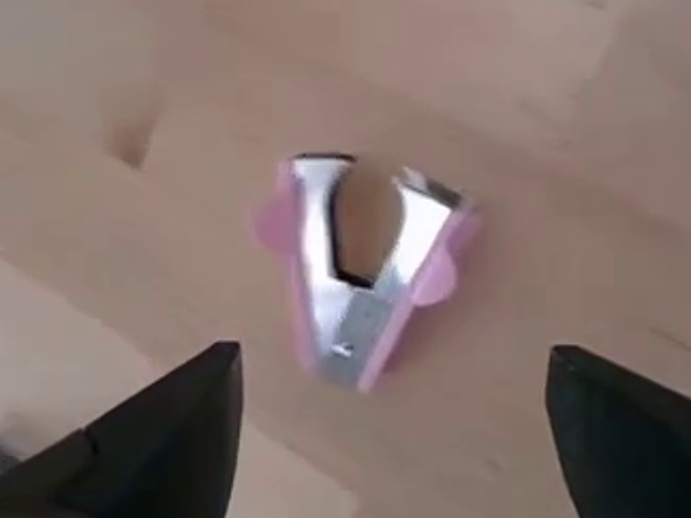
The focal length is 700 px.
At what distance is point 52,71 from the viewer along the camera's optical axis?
0.20 meters

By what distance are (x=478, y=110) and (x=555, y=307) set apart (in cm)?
4.8

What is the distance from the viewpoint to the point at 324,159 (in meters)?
0.15

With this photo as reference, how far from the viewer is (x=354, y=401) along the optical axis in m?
0.18

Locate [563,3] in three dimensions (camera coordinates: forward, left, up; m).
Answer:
(0.148, -0.047, 0.055)

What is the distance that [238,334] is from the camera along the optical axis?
0.19 m

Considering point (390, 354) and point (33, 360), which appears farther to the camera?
point (33, 360)

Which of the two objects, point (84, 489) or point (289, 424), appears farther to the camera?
point (289, 424)

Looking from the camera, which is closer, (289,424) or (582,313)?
(582,313)

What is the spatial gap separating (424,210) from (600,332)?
48 mm

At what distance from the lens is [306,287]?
162mm

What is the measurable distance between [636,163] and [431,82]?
4.9 centimetres

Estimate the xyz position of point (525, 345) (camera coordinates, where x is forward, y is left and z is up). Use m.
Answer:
(0.159, -0.041, -0.020)

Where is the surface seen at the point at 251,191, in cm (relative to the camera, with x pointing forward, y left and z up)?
(18.2, 2.5, 1.8)

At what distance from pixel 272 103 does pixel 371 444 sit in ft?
0.30

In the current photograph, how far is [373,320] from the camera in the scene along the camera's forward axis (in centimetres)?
15.7

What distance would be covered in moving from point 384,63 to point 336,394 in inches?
3.29

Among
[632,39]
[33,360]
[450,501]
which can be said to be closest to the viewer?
[632,39]

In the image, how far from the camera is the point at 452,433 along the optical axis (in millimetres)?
169

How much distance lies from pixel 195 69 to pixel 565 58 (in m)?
0.10

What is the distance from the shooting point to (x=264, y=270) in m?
0.18

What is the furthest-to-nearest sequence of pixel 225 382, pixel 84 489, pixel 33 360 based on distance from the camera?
pixel 33 360 > pixel 225 382 > pixel 84 489

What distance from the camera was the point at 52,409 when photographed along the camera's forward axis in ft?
0.72
